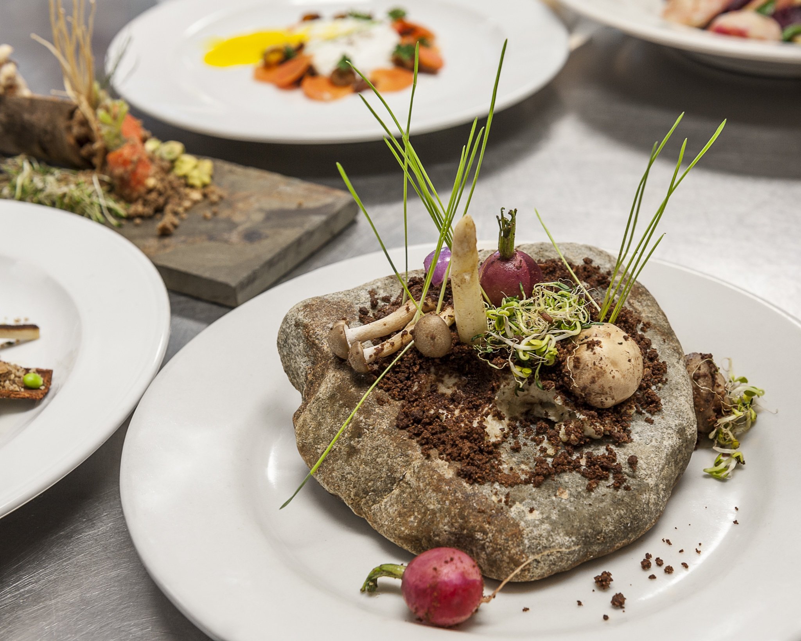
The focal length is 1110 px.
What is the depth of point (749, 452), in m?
0.507
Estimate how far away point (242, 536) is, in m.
0.465
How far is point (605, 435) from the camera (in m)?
0.484
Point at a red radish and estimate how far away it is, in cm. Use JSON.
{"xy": [437, 586], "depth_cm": 43.1}
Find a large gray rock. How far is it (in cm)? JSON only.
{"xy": [435, 484], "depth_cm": 46.8}
